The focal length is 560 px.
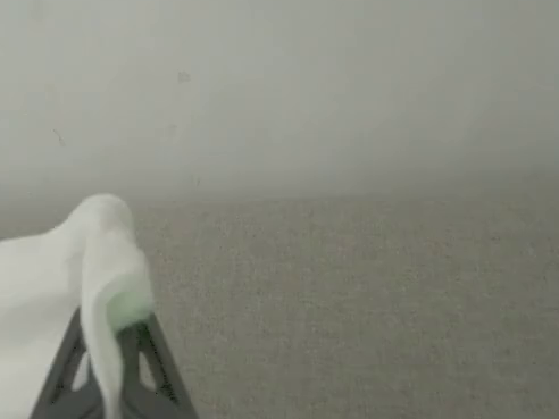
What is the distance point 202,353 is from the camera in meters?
0.305

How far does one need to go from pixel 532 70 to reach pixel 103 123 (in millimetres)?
313

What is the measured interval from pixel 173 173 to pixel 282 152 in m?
0.097

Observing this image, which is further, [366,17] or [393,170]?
[393,170]

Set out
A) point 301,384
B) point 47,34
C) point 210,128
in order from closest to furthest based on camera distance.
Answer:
point 301,384 < point 47,34 < point 210,128

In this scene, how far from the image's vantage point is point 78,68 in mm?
426

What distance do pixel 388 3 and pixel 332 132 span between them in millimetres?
107

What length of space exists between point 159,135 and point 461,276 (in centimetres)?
25.6

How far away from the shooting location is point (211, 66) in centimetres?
43.0

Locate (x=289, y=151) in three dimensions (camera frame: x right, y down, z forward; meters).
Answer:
(0.006, -0.048, 0.491)

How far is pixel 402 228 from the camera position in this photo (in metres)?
0.390

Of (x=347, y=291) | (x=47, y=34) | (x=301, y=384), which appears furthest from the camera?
(x=47, y=34)

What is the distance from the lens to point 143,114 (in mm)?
459

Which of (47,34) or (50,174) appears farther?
(50,174)

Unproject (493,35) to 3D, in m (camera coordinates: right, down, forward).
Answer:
(0.134, -0.113, 0.424)

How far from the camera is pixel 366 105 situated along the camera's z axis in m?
0.460

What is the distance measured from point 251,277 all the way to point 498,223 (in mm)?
154

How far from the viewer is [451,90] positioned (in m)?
0.454

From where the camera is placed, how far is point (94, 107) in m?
0.454

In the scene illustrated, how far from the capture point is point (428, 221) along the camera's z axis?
393 mm

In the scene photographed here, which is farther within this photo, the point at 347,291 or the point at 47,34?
the point at 47,34

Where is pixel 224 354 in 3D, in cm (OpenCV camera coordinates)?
(-2.9, 7.9, 30.5)
